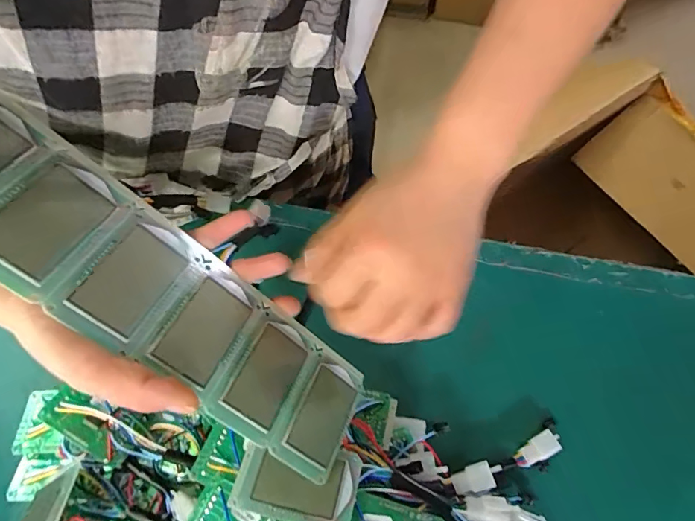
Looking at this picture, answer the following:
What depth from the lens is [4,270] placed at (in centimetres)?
22.5

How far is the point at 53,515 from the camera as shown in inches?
12.32

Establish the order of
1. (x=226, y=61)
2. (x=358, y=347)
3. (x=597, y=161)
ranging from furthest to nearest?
(x=597, y=161) > (x=358, y=347) > (x=226, y=61)

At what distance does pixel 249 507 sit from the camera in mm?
299

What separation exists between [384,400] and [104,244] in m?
0.246

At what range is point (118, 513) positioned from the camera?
13.53 inches

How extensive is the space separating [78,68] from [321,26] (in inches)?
5.22

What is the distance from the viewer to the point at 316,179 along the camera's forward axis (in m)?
0.547

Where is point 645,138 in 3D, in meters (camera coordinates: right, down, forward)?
(0.677, -0.278, 1.005)

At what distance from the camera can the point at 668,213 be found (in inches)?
38.57

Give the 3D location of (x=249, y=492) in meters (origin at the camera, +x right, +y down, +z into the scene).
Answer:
(-0.065, 0.155, 0.305)

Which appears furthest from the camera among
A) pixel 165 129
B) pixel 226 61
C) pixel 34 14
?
pixel 165 129

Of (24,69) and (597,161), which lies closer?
(24,69)

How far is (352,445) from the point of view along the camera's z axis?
0.330 metres

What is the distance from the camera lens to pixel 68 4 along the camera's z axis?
19.9 cm

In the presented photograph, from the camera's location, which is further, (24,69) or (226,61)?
(226,61)

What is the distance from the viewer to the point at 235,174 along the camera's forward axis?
1.261ft

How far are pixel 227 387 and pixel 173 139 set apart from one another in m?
0.179

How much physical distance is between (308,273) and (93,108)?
15.4 centimetres

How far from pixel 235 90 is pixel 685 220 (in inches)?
41.03

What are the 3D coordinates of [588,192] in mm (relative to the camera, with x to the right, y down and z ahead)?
(557, -157, 1026)

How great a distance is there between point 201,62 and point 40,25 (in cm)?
7.8

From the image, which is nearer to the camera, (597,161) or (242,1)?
(242,1)
